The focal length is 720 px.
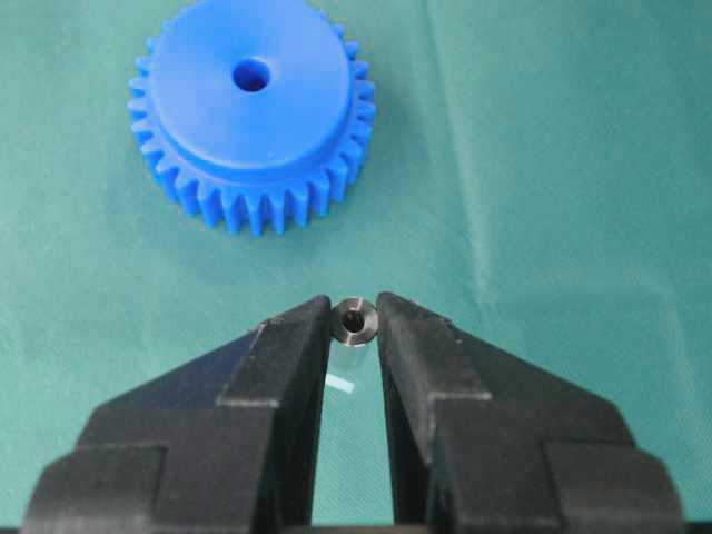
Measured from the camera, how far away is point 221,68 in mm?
212

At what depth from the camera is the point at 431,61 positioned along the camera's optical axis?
0.878 ft

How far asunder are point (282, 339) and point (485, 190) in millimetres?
165

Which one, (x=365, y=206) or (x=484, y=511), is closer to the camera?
(x=484, y=511)

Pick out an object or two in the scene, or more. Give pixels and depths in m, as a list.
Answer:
- shaft [354, 320]: 0.163 m

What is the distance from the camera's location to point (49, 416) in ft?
0.725

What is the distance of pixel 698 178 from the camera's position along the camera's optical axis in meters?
0.261

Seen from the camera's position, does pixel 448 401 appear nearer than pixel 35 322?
Yes

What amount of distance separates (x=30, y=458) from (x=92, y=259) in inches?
2.54

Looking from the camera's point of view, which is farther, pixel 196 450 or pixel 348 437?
pixel 348 437

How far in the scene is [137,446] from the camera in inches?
3.08

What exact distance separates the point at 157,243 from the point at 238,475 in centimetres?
17.7

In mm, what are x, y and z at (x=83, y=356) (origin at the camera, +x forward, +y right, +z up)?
(227, -84, -25)

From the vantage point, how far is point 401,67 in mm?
266

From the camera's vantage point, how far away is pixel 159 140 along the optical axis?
8.44 inches

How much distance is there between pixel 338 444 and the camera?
9.00 inches

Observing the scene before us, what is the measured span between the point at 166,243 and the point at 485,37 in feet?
0.458

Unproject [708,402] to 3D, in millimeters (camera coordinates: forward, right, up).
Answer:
(239, 118, -41)
